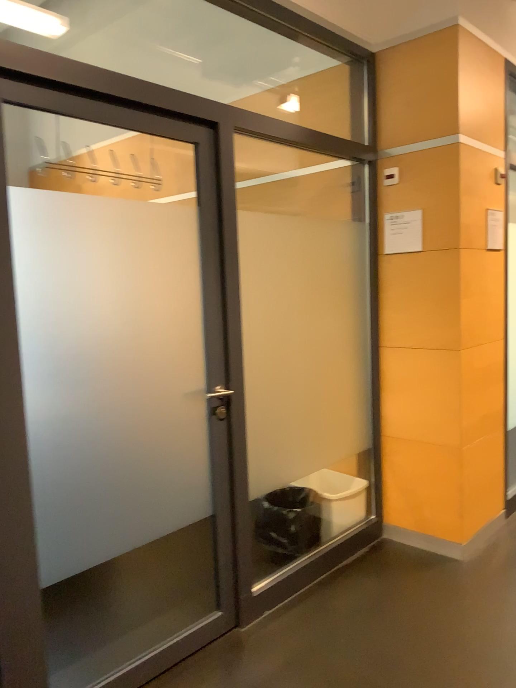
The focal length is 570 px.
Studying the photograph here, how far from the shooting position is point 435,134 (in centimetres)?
279

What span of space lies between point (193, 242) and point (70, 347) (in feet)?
2.15

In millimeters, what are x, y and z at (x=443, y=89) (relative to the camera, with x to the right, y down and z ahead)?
(885, -1216, 2750)

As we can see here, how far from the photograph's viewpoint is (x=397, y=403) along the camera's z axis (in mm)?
3090

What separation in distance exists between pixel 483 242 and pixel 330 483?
5.23ft

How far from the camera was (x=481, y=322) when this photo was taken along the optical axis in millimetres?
2975

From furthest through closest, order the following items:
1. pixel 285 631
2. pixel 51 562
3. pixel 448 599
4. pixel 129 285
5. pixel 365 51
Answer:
pixel 365 51, pixel 448 599, pixel 285 631, pixel 129 285, pixel 51 562

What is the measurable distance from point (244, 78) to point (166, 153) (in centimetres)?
91

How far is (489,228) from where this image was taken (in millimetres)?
2986

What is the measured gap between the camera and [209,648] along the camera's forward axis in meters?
2.28

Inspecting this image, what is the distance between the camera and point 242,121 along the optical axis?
2314 mm

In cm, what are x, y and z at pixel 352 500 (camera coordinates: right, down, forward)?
(53, 89, 324)

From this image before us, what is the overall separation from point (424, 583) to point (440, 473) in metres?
0.55

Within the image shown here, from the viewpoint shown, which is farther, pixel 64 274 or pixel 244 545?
pixel 244 545

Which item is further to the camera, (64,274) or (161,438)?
(161,438)

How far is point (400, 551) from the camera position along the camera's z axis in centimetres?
307

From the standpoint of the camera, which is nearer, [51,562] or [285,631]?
[51,562]

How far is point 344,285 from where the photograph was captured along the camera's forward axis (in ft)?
10.5

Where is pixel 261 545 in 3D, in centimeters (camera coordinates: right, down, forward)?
(1, 108, 303)

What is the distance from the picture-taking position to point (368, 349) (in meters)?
3.14

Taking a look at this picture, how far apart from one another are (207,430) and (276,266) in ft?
2.60

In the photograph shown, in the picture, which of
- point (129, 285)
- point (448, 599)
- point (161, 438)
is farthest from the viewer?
point (448, 599)

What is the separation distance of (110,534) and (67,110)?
140 cm
